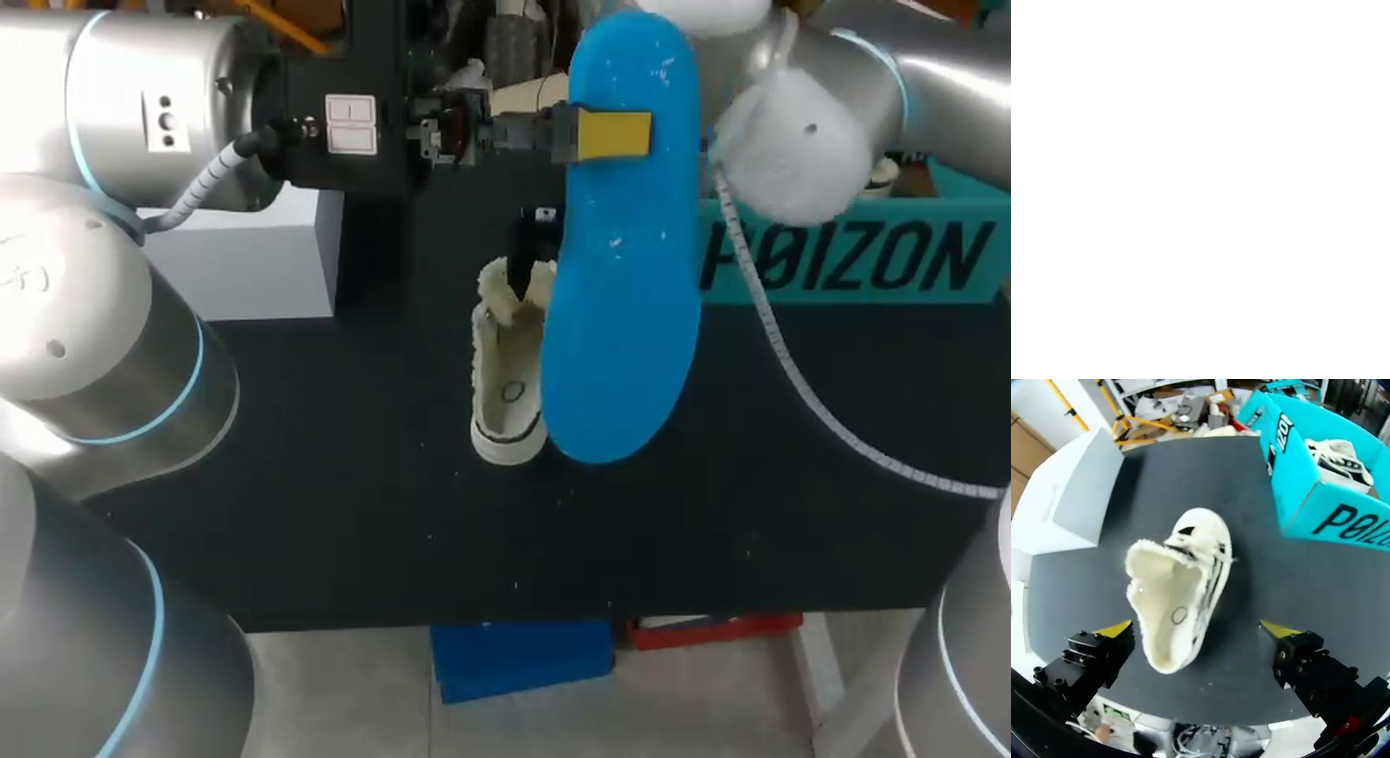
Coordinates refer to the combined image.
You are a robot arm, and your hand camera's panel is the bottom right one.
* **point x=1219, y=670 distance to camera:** 24.0 cm
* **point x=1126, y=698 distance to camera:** 24.6 cm
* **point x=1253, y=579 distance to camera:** 26.5 cm
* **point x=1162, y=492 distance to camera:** 33.0 cm
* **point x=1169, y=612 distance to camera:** 23.4 cm
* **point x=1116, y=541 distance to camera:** 32.1 cm
